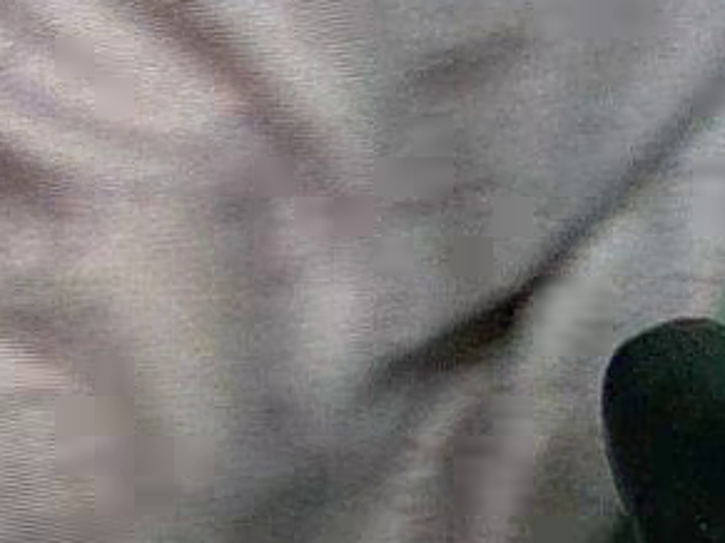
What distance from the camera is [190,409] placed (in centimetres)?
8.6

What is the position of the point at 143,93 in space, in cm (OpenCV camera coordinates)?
(-1.9, -1.6, 8.7)

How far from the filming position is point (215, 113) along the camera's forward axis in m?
0.088

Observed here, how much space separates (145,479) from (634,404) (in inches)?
1.63

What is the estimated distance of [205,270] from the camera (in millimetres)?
85

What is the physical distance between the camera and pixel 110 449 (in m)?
0.090

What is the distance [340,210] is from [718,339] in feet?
0.109

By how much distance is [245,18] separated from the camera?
3.47 inches

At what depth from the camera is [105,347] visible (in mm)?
91

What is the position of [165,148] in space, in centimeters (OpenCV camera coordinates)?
(-1.7, -1.1, 8.6)

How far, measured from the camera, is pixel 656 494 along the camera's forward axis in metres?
0.087

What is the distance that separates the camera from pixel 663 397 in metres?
0.085

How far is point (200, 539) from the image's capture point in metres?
0.087

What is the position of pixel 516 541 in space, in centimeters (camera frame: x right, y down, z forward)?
(1.6, 2.8, 10.6)

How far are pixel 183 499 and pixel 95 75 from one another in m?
0.038
